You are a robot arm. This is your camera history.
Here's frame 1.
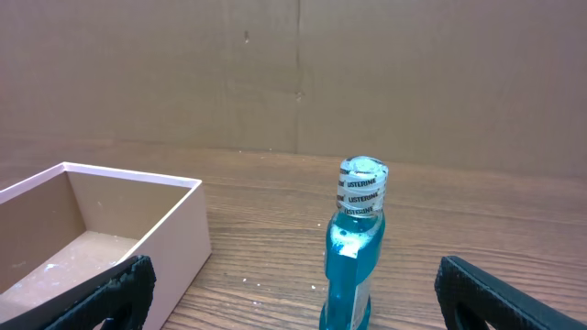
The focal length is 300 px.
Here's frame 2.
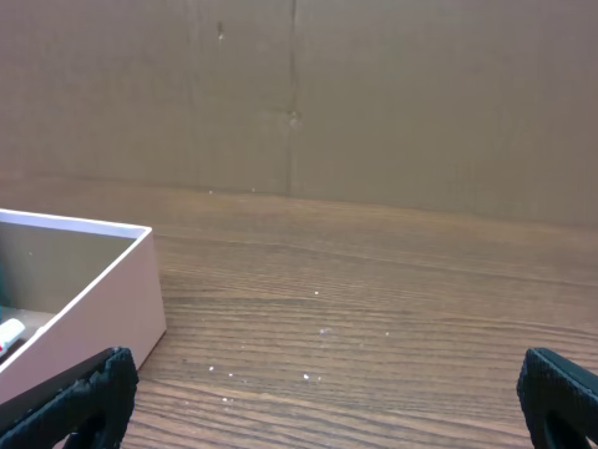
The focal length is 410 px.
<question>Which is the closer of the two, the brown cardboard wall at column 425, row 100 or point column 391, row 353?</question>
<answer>point column 391, row 353</answer>
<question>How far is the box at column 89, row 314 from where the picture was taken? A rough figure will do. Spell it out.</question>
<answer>ten inches</answer>
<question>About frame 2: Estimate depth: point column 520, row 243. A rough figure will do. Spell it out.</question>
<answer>twenty-one inches</answer>
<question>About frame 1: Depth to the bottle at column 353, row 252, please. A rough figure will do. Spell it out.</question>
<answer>seven inches</answer>
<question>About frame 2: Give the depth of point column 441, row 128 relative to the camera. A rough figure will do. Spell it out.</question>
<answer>twenty-two inches</answer>
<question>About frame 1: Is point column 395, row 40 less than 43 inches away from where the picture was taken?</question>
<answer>yes</answer>
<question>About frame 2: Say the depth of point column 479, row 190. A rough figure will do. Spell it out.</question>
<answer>twenty-three inches</answer>
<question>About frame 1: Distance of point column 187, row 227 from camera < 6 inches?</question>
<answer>no</answer>
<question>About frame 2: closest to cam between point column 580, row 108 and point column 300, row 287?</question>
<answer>point column 300, row 287</answer>
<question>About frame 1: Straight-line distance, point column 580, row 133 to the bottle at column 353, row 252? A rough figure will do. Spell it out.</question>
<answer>twenty-three inches</answer>
